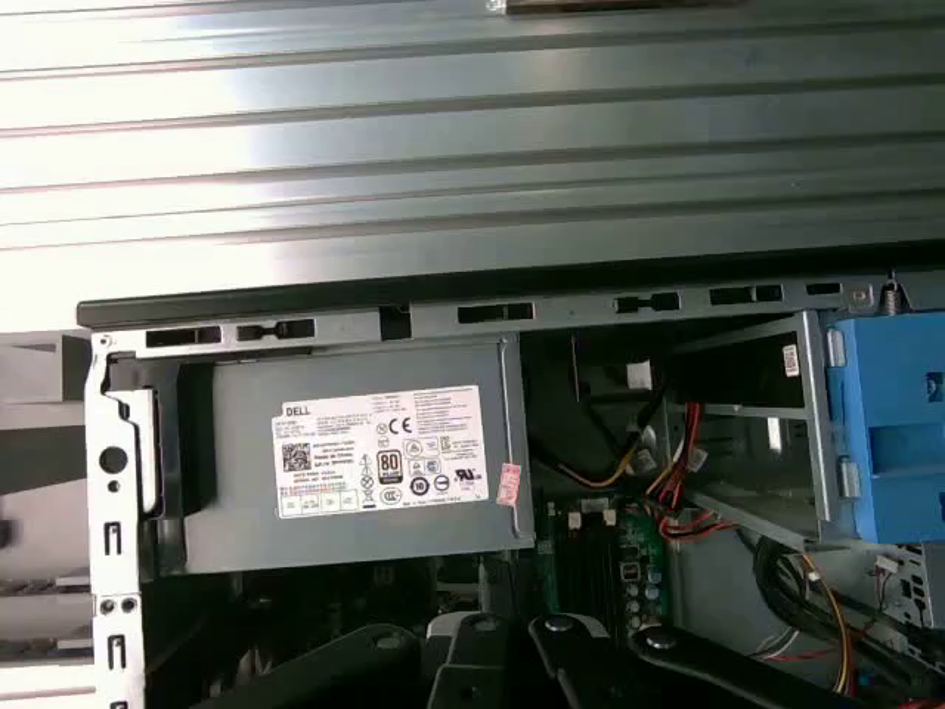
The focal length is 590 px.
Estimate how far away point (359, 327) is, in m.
0.208
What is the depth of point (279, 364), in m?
0.216
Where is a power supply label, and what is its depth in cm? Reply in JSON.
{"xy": [399, 449], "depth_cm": 21.5}
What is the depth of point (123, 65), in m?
0.386
